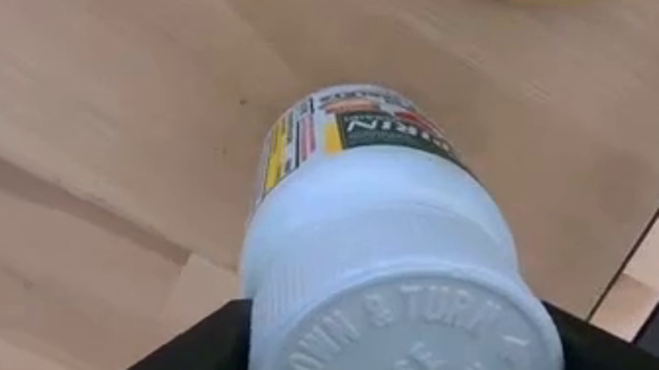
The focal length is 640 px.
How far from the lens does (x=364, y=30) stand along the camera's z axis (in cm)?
17.0

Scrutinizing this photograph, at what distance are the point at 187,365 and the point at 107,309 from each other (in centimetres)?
27.9

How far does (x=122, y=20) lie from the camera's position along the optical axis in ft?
0.54

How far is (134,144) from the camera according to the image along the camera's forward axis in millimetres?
172

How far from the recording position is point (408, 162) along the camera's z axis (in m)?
0.11

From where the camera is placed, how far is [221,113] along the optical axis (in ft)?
0.56

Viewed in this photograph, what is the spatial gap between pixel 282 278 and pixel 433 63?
0.10 m

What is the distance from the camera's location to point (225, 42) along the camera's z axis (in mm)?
168

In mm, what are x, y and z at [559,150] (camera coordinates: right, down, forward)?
(65, -10, 180)

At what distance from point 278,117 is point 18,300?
0.753ft

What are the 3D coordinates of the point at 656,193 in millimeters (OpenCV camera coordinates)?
(95, 3, 185)

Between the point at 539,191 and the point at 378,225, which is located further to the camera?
the point at 539,191

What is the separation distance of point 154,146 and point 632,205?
13.7 centimetres

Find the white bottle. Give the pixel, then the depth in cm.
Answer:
(396,357), 8.2 cm

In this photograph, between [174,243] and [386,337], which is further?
[174,243]

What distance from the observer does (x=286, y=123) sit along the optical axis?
150 mm

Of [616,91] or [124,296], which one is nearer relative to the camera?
[616,91]

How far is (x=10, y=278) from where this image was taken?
32.8cm
